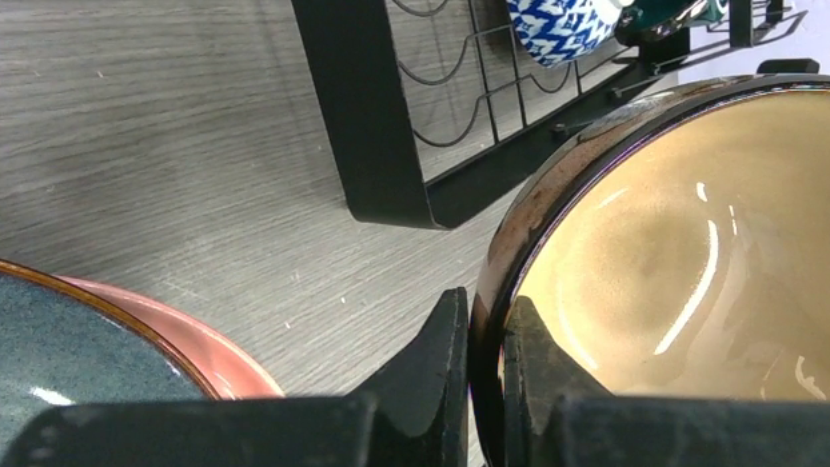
Give the straight-line distance between the pink plate at (230,368) and the tool tip. (in cm) Just the number. -> 9.4
Give the straight-line distance between the large dark teal speckled plate at (36,348) and the tool tip. (in cm) Just the number. -> 10.4
